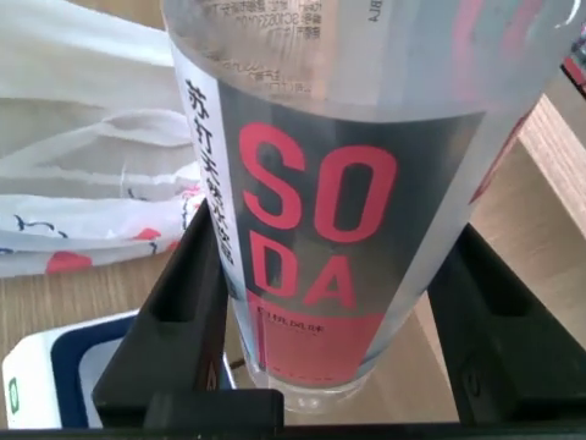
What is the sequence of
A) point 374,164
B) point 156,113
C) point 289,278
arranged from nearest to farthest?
1. point 374,164
2. point 289,278
3. point 156,113

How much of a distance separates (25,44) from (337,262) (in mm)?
330

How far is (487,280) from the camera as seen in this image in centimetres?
9.0

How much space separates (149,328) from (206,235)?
3.0cm

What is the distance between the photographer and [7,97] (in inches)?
11.88

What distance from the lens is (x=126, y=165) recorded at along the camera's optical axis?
346mm

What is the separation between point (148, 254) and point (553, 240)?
361mm

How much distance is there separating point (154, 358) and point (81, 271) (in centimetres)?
25.2

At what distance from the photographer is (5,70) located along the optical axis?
29.2 centimetres

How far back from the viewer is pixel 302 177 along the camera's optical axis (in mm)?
58

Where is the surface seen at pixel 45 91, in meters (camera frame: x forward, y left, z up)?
(0.318, 0.200, 0.104)

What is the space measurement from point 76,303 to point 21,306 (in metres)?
0.03

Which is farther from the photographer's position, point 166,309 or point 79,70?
point 79,70

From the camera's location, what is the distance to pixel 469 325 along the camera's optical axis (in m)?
0.09

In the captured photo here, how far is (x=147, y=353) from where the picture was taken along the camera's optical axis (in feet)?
0.23

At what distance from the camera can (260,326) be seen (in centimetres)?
10.0

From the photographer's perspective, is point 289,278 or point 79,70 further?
point 79,70

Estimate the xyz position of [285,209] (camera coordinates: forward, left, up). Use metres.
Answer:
(0.064, 0.001, 0.002)

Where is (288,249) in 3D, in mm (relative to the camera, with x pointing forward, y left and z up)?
(71, 1, -5)

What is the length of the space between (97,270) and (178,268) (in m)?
0.24

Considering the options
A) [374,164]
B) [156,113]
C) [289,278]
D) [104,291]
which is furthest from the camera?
[156,113]

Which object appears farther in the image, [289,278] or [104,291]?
[104,291]

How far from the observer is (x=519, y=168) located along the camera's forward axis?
395 millimetres
